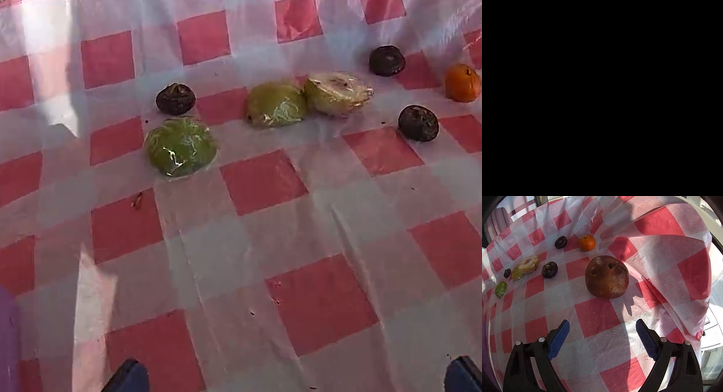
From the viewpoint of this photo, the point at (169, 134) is 28.8 cm away.
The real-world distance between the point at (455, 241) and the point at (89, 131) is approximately 35.7 cm.
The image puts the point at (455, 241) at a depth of 23.4 cm.
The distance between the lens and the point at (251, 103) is 33.1 cm.
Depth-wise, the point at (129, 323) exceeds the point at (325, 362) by 2.8 cm.
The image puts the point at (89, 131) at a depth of 35.8 cm.
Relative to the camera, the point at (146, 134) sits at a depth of 34.1 cm.
